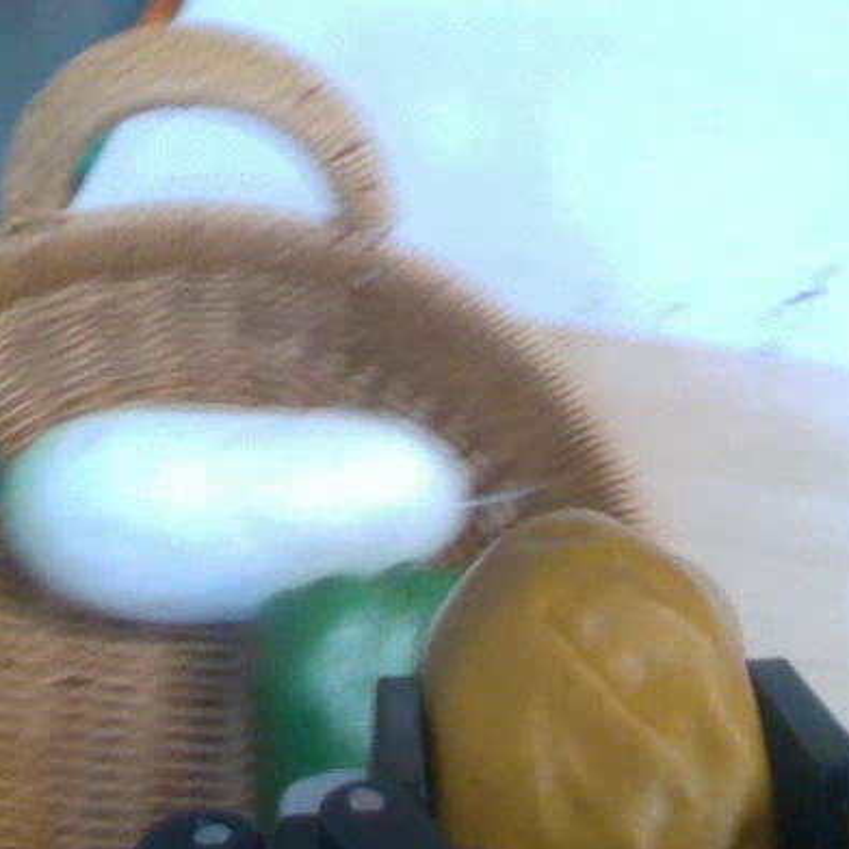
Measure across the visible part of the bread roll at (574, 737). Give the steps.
Real size: about 4.0 cm
Endpoints: (434, 759), (757, 709)
Apparent size = sqrt((757 - 434)^2 + (759 - 709)^2) = 327 px
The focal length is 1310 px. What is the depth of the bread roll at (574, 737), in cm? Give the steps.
Distance from the camera = focal length * real size / apparent size = 1310 * 4.0 / 327 = 16.0 cm
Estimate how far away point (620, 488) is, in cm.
34.1
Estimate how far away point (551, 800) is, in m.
0.151
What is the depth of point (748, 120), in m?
0.473
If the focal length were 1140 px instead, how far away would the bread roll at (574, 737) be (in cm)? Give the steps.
Distance from the camera = focal length * real size / apparent size = 1140 * 4.0 / 327 = 13.9 cm
